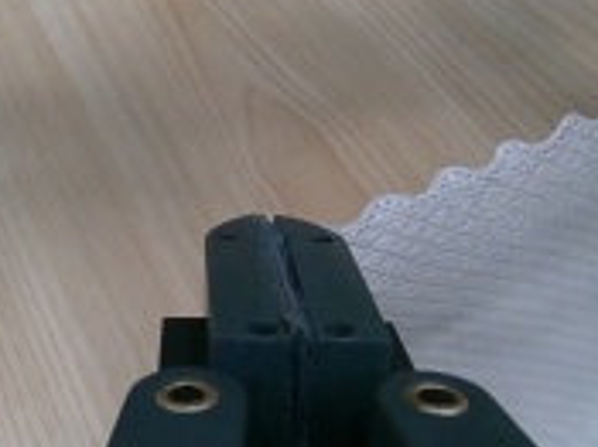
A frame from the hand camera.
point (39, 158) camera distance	7.7 in.
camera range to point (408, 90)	9.1 in.
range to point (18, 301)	6.6 in.
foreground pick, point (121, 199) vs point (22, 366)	Point (22, 366).
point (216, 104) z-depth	8.5 in.
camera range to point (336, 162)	8.2 in.
